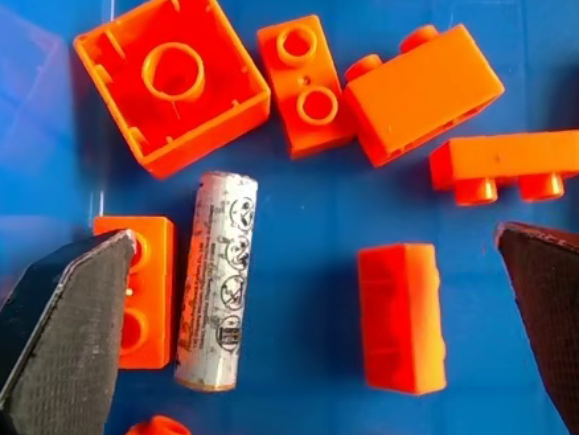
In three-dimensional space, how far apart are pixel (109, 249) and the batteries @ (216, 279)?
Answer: They're about 3.0 centimetres apart.
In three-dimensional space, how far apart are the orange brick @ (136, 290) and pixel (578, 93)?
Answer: They're about 11.9 centimetres apart.
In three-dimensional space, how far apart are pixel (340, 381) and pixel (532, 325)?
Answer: They're about 4.7 centimetres apart.
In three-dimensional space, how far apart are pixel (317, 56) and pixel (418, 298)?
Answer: They're about 6.0 centimetres apart.
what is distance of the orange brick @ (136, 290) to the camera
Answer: I'd say 10.7 centimetres.
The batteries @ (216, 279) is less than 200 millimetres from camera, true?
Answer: yes
